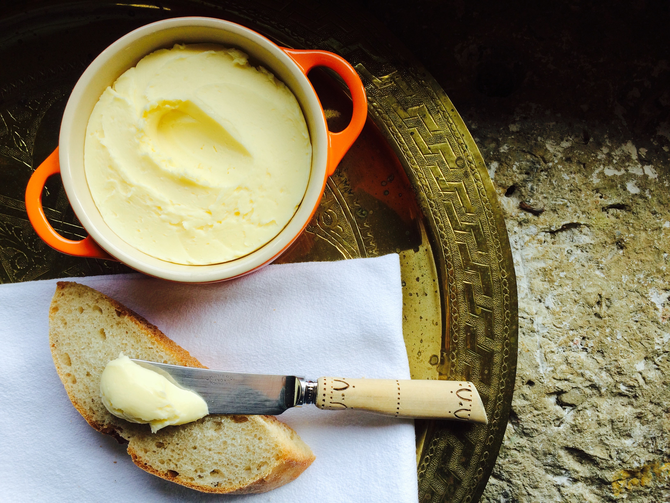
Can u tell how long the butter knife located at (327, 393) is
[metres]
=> 0.169 m
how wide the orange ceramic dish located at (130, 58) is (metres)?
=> 0.117 m
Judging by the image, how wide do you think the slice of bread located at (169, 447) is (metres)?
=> 0.055 m
